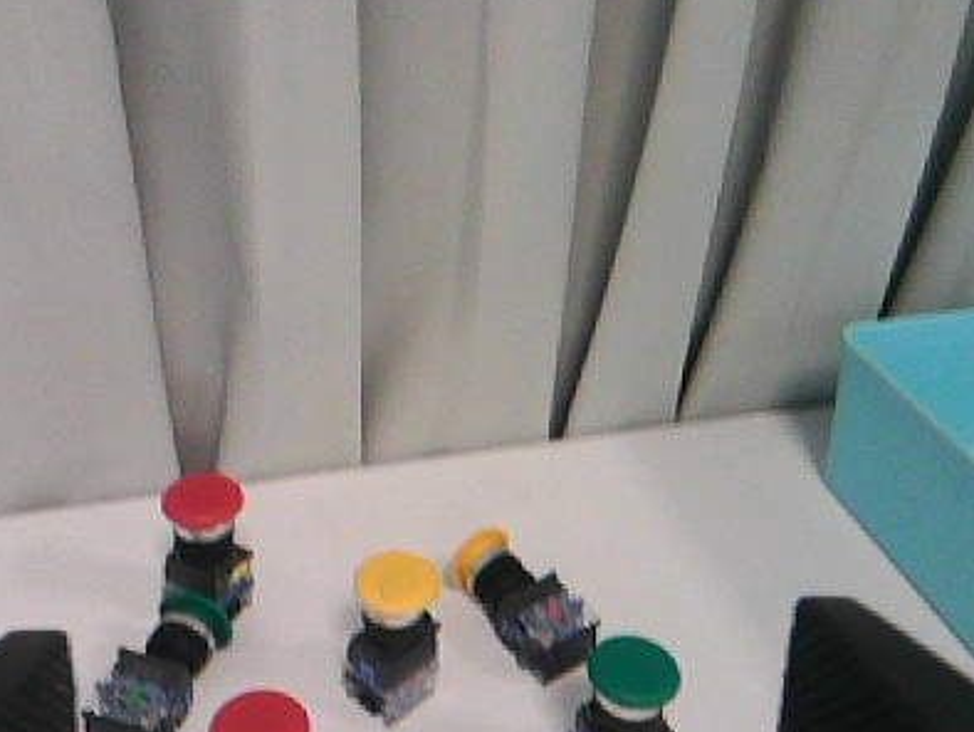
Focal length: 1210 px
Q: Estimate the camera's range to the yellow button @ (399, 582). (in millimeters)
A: Estimated at 533 millimeters.
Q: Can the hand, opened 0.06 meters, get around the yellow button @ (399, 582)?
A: yes
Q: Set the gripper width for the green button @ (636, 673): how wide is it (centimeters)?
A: Close to 3.7 centimeters.
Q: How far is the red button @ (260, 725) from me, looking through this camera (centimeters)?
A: I'd estimate 46.8 centimeters.
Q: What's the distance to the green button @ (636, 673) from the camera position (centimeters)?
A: About 49.8 centimeters.
